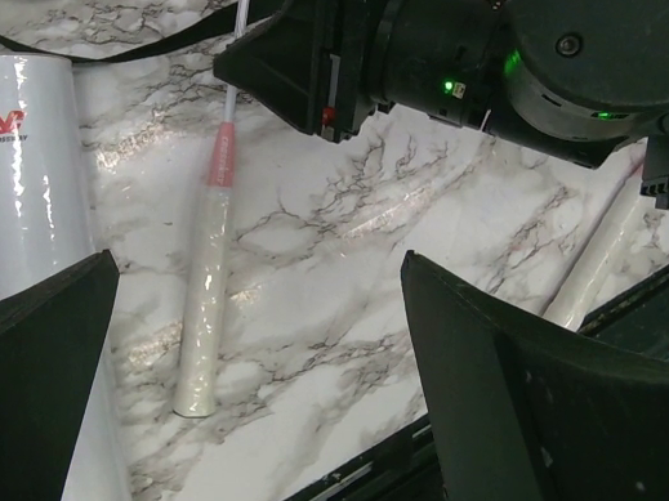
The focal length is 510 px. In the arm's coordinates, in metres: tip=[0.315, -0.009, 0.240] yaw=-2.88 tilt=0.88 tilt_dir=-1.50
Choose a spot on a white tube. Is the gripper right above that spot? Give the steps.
White tube: at (25, 179)
Spot straight below the gripper: (205, 228)
Gap right in the image: about -0.104 m
Gap up in the image: about 0.032 m
Image right, in the arm's axes = (cos(yaw), sin(yaw)) = (cos(-2.88), sin(-2.88)) = (-0.966, -0.259)
Image up, in the arm's axes = (-sin(yaw), cos(yaw)) = (0.259, -0.966)
Move = gap right * image right + gap up * image up = -0.104 * (-0.966, -0.259) + 0.032 * (0.259, -0.966) = (0.109, -0.004) m
New position = tip + move = (0.315, -0.009) + (0.109, -0.004) = (0.424, -0.013) m
Distance to move = sqrt(0.109^2 + (-0.004)^2) = 0.109 m
Lined up (within 0.02 m)? 0.109 >= 0.02, so no
